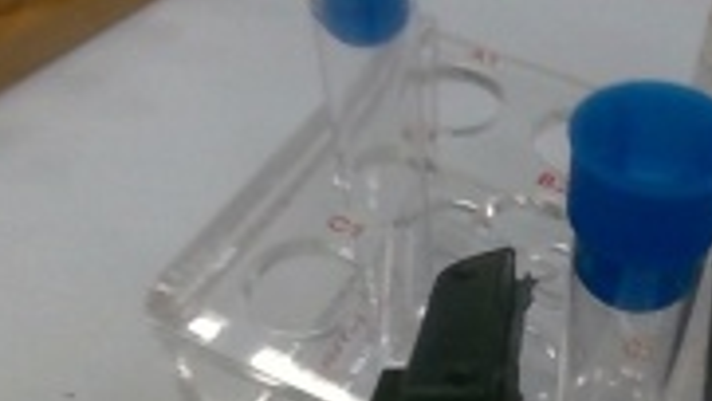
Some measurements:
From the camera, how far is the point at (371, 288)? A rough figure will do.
Roughly 13cm
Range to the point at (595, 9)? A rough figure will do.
Roughly 29cm
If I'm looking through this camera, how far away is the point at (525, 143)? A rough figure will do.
Roughly 14cm
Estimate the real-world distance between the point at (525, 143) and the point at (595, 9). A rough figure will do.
Roughly 16cm
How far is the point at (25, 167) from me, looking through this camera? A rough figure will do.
Roughly 25cm
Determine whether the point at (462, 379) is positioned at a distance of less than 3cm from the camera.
No
